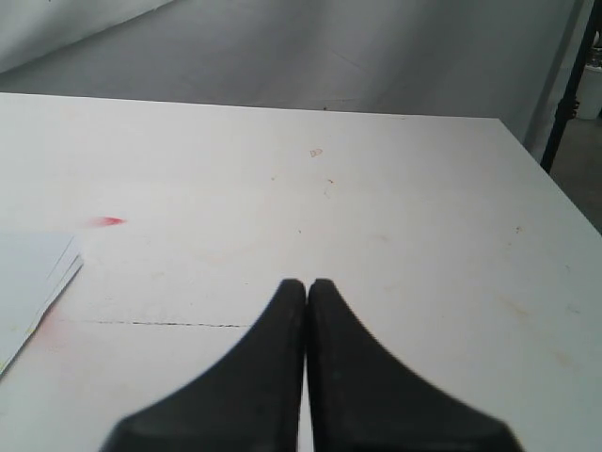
1. How much space is there between your fingertips and the paper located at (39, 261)? (in centimetres)
33.4 cm
